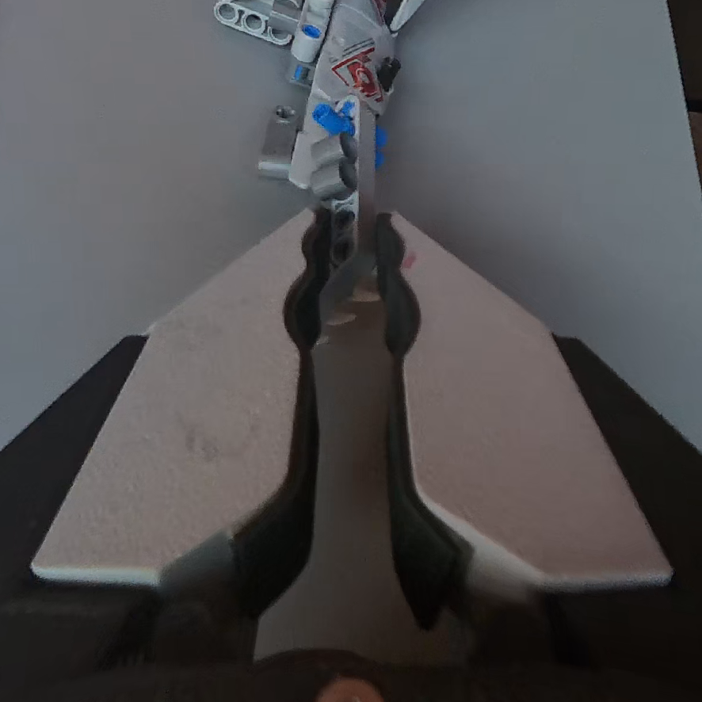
(1) I need the actual distance from the grey table @ (106,92) to the grey lego assembly @ (329,43), not the on-screen one. Use centimeters.
Solution: It comes to 6.2cm.
(2) Out of the surface at (492,433) and the blue pins @ (329,116), which is closer in?
Solution: The surface at (492,433) is closest.
(3) Quick one: depth of the grey lego assembly @ (329,43) in centimeters?
Solution: Approximately 17.1cm.
(4) Can you tell how far the surface at (143,26) is from the camera in centimeters?
Solution: Around 17.3cm.
(5) how far is the surface at (490,11) from the surface at (492,433) in real life
Use centimeters.
Solution: approx 20.3cm
(6) I'm trying to tell which is farther from the camera, the grey table @ (106,92) or the surface at (452,292).
Solution: The grey table @ (106,92), I'd say.
(7) In this picture, how far from the camera is the surface at (490,11) in centimeters?
Solution: The depth is 22.6cm.
